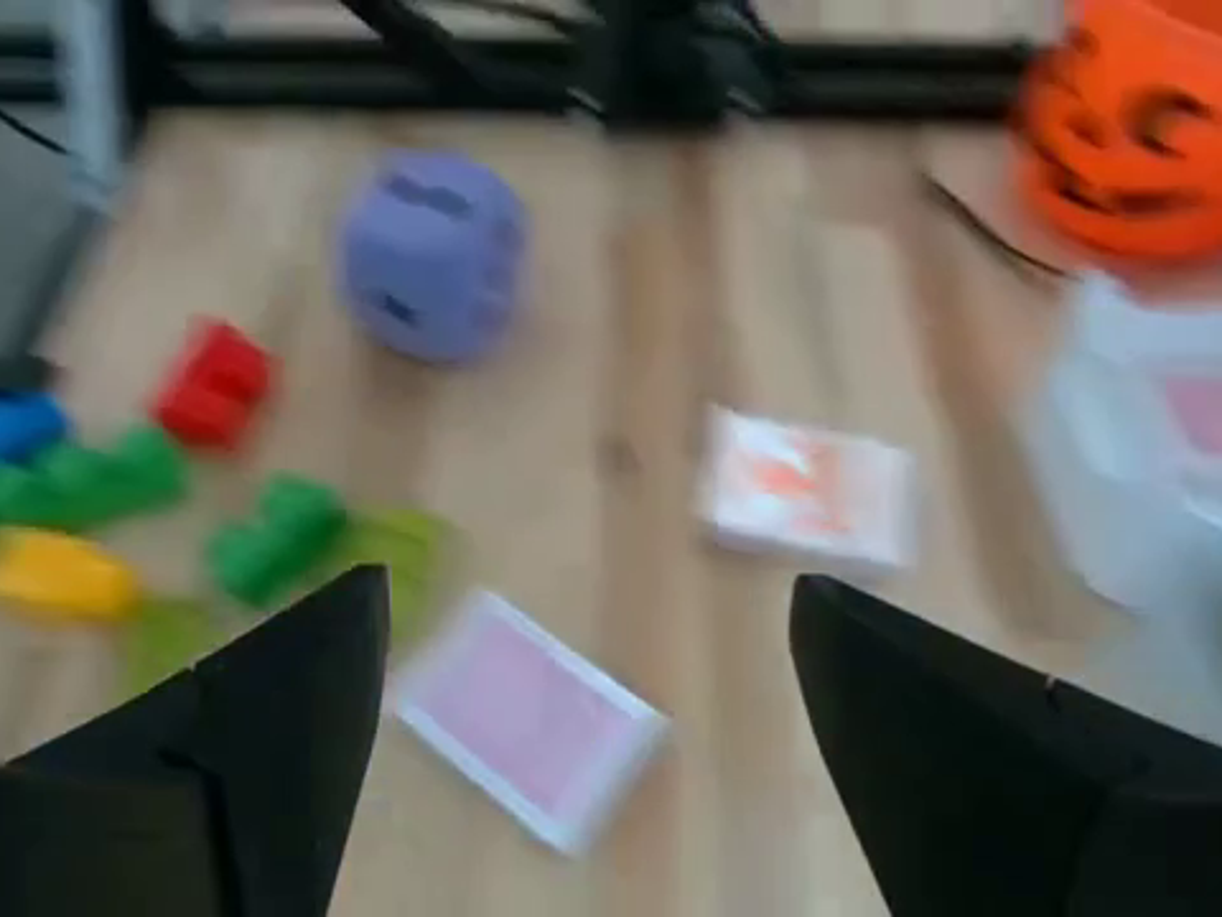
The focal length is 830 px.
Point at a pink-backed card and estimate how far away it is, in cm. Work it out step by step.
Pixel: (510, 704)
Edge pixels: (479, 783), (573, 654)
Apparent size = sqrt((573 - 479)^2 + (783 - 654)^2) = 160 px
Real size: about 6.3 cm
Depth = focal length * real size / apparent size = 830 * 6.3 / 160 = 32.7 cm
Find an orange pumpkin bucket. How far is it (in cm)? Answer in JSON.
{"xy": [1172, 105], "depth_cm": 40.5}
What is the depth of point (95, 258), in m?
0.513
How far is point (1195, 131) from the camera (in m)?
0.406
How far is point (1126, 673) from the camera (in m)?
0.352
